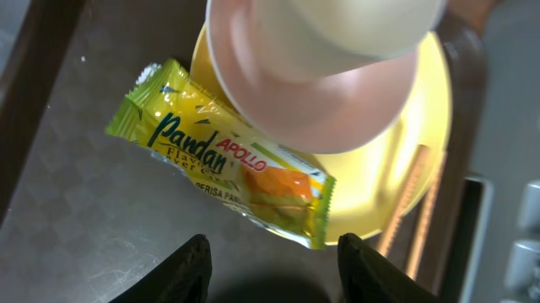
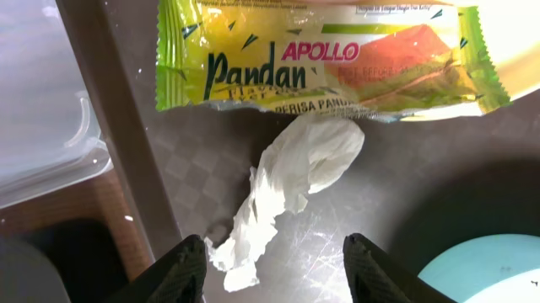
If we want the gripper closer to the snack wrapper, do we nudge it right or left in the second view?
Right
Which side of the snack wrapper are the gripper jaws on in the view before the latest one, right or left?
Right
